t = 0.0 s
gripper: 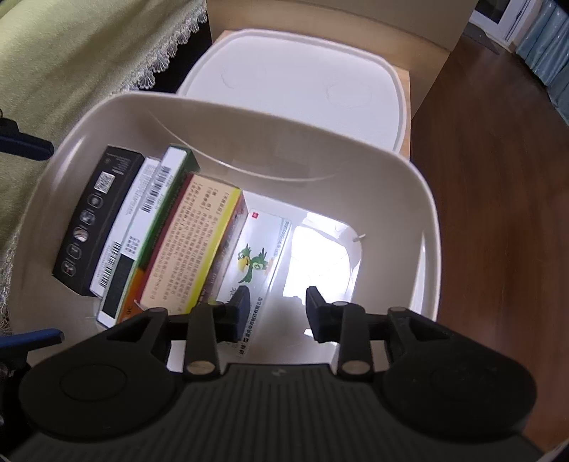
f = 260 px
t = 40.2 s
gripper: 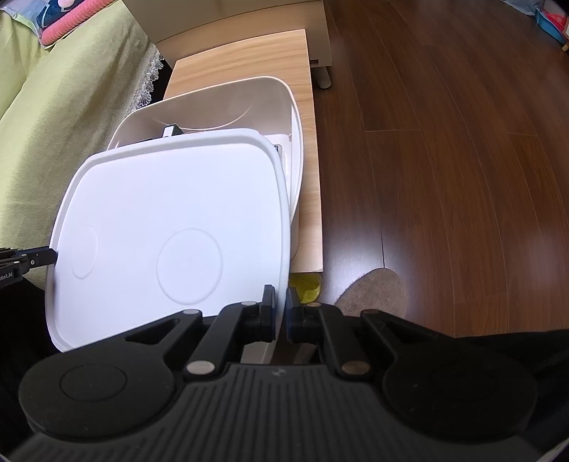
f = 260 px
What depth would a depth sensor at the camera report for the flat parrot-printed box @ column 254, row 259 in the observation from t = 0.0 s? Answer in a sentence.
Looking through the camera, the flat parrot-printed box @ column 254, row 259 in the observation from t = 0.0 s is about 23.4 cm away.
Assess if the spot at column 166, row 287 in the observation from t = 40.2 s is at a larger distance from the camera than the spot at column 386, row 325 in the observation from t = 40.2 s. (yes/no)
yes
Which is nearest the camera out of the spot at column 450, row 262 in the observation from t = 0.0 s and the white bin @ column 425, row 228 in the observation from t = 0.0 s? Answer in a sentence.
Comparing the spot at column 450, row 262 in the observation from t = 0.0 s and the white bin @ column 425, row 228 in the observation from t = 0.0 s, the smaller distance from the camera belongs to the white bin @ column 425, row 228 in the observation from t = 0.0 s.
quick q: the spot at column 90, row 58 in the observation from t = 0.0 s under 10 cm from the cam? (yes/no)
no
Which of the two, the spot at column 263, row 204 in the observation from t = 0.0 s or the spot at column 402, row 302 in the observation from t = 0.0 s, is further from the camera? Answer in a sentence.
Comparing how far the spot at column 263, row 204 in the observation from t = 0.0 s and the spot at column 402, row 302 in the observation from t = 0.0 s are from the camera, the farther is the spot at column 263, row 204 in the observation from t = 0.0 s.
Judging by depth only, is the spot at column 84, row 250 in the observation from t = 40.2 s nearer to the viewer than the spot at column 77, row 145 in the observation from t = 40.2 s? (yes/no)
yes
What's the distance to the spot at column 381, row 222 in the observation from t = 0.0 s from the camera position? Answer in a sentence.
The z-distance from the camera to the spot at column 381, row 222 in the observation from t = 0.0 s is 20.8 cm.
